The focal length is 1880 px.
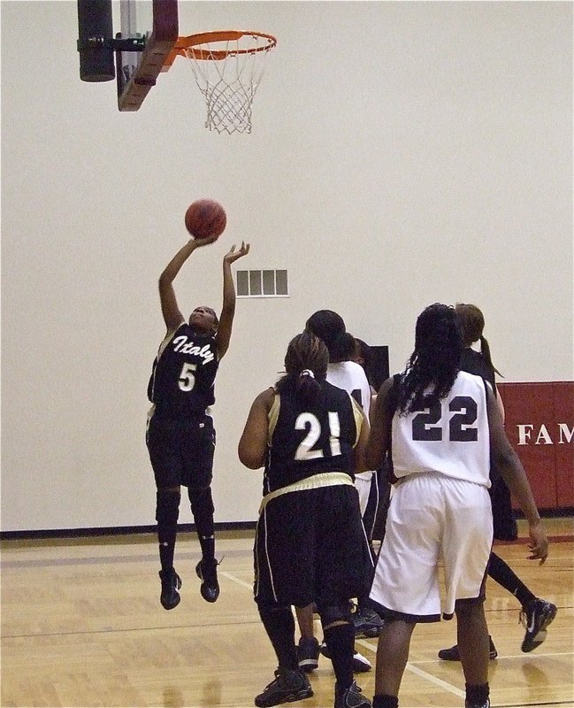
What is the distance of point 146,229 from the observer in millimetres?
19875

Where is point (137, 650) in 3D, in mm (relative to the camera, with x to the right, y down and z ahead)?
(-819, 1625, 10319)

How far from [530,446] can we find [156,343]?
424 centimetres

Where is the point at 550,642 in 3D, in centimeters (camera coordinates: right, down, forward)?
(145, 158, 1036)

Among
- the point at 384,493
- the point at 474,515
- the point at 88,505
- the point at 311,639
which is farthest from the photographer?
the point at 88,505

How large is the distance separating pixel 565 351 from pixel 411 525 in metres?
14.8

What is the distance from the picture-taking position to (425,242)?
20.9 m

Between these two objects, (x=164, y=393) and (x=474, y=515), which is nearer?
(x=474, y=515)

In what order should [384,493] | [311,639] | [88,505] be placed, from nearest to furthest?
[311,639], [384,493], [88,505]

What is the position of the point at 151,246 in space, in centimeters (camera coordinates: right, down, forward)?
(-143, -113, 1987)

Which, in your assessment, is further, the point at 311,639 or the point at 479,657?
the point at 311,639

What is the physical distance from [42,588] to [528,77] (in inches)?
381

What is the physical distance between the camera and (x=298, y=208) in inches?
805

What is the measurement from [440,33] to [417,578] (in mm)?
15035

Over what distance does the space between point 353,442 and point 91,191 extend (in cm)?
1217

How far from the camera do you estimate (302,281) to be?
2041 centimetres

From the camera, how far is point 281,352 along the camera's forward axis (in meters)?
20.4

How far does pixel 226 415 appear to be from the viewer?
20.1 m

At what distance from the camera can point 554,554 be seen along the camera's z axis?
16138 mm

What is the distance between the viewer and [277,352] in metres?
20.3

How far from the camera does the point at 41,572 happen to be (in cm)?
1603

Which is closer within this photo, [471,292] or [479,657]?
[479,657]

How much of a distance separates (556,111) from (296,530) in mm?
14495
